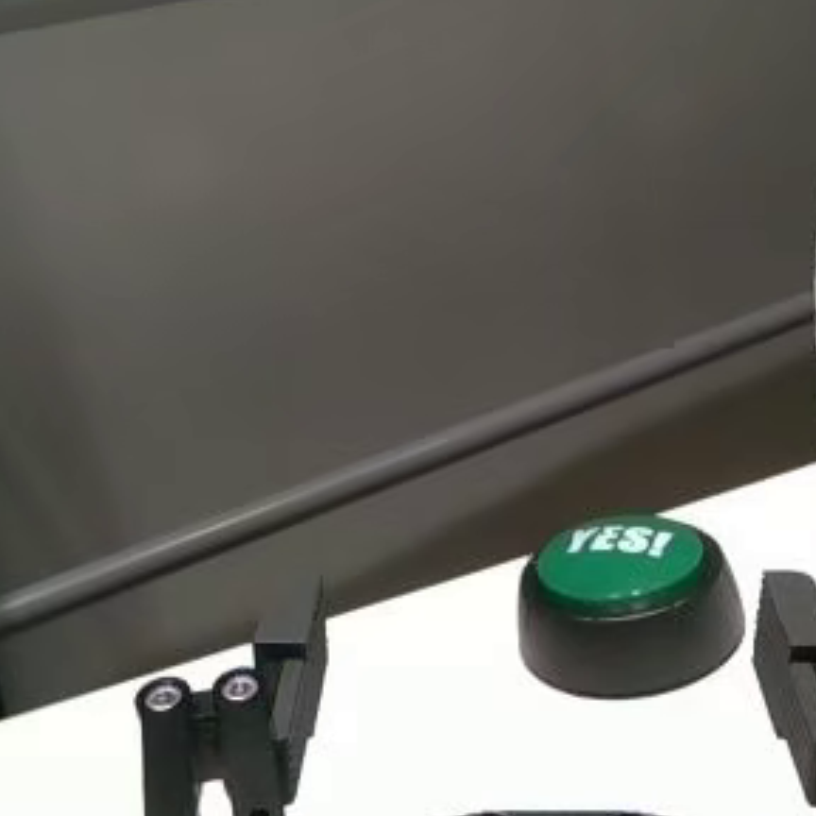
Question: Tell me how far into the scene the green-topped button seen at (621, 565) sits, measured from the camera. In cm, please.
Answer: 40.2 cm

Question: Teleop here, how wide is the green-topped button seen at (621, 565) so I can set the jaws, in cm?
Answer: 6.0 cm

